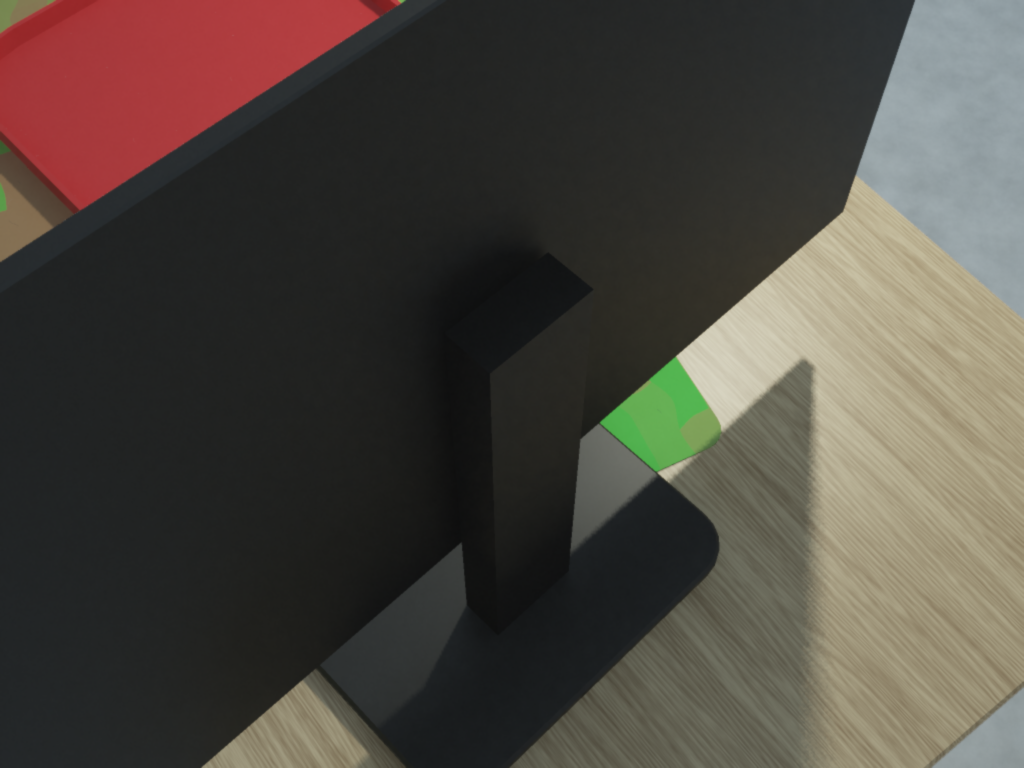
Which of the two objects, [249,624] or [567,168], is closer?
[567,168]

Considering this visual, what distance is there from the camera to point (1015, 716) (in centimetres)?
147.0

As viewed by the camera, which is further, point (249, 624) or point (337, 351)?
point (249, 624)

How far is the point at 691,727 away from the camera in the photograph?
0.692 metres

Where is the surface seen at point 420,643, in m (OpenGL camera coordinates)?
(-0.050, -0.141, -0.705)

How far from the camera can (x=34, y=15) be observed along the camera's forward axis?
947 mm

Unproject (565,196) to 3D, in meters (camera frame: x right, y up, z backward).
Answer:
(0.020, 0.071, -0.490)

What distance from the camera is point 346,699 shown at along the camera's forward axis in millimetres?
691

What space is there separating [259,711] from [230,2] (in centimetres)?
58.7

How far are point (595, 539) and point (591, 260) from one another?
0.238 m

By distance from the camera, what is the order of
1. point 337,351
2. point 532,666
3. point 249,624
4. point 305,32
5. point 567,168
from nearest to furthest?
point 337,351 → point 567,168 → point 249,624 → point 532,666 → point 305,32

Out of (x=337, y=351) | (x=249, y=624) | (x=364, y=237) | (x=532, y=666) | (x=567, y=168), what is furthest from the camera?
(x=532, y=666)

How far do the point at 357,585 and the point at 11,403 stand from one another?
0.272 m

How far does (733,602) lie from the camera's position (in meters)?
0.729

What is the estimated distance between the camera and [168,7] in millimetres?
974

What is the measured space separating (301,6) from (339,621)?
54.9cm

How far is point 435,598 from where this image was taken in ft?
2.358

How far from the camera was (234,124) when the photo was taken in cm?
33.6

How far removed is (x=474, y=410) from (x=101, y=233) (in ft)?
0.712

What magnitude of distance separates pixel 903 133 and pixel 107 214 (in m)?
1.781

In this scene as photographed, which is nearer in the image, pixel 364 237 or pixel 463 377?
pixel 364 237

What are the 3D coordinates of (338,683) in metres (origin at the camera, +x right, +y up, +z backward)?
(-0.093, -0.160, -0.693)

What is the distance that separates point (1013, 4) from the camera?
207.5 centimetres
